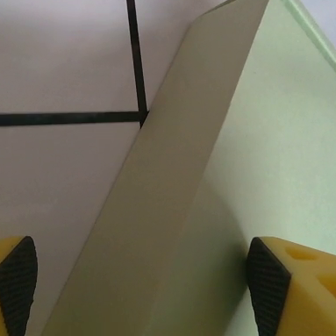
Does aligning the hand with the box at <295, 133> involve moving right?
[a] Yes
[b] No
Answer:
[a] Yes
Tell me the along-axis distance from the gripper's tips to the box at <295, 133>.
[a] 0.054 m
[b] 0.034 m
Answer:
[b] 0.034 m
